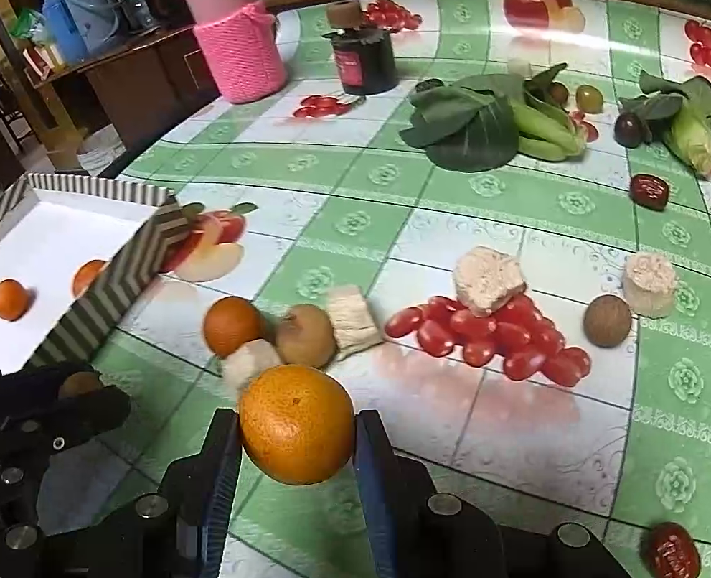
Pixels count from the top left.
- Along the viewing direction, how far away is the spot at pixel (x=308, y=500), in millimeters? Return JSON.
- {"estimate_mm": 155}
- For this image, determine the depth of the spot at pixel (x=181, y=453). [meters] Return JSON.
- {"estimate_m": 0.175}
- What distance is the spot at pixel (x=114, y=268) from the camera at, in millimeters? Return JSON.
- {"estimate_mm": 226}
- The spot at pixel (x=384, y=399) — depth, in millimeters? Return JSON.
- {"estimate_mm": 180}
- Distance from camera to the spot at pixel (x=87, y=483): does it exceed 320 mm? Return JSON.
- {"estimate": false}
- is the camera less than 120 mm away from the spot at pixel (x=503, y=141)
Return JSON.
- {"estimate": false}
